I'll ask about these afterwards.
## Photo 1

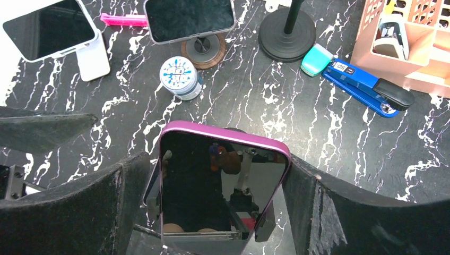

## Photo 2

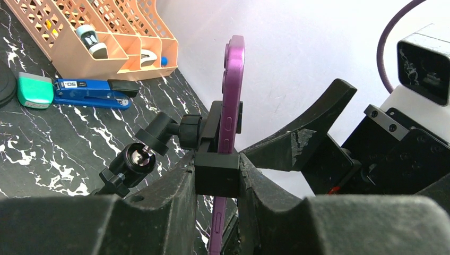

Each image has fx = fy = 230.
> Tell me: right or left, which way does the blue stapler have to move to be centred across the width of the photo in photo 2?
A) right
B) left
A)
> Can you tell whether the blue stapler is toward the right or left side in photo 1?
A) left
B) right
B)
